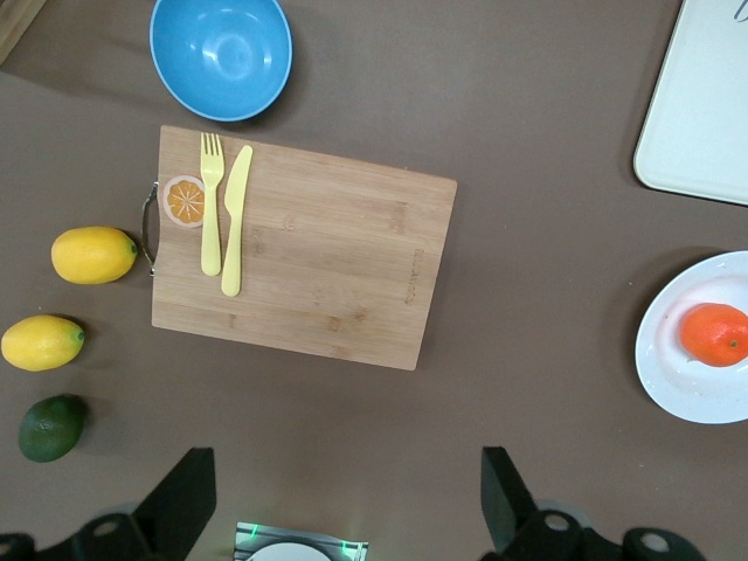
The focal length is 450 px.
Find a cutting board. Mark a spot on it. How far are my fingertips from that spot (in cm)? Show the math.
Where the fingertips would meet: at (349, 456), depth: about 16.4 cm
Cutting board: at (344, 234), depth: about 51.8 cm
Ahead = object depth - fingertip depth = 51.8 - 16.4 = 35.4 cm
Right of the fingertips: about -2.8 cm
Down from the fingertips: about -12.1 cm
Straight-line distance = sqrt(ahead^2 + right^2 + down^2) = sqrt(35.4^2 + (-2.8)^2 + (-12.1)^2) = 37.5 cm
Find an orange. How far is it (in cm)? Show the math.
Position in the image: (713, 332)
Opposite edges: (712, 303), (712, 365)
Apparent size = 365 - 303 = 62 px
Physical size: about 7.5 cm
Depth = focal length * physical size / apparent size = 450 * 7.5 / 62 = 54.4 cm
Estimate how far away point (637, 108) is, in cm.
49.4
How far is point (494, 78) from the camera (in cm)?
48.6
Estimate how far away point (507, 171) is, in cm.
51.3
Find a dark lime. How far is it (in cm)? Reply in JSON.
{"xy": [50, 431], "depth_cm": 54.2}
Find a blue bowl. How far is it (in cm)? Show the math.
Position in the image: (219, 52)
Opposite edges: (154, 60), (290, 60)
Apparent size = 290 - 154 = 136 px
Physical size: about 13.0 cm
Depth = focal length * physical size / apparent size = 450 * 13.0 / 136 = 43.0 cm
